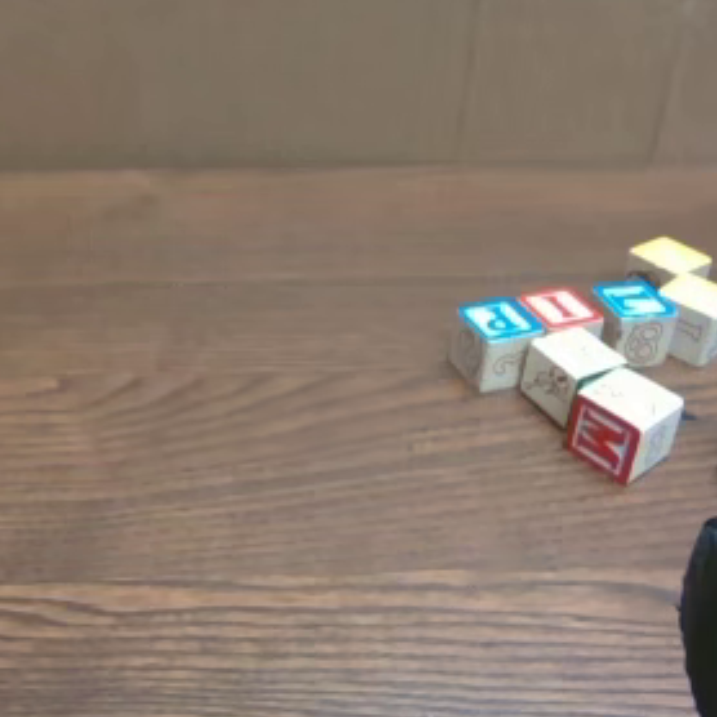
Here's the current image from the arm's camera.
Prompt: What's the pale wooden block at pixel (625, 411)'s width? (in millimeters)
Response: 40 millimeters.

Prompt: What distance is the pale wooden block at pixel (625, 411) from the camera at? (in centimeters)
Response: 33.1 centimeters.

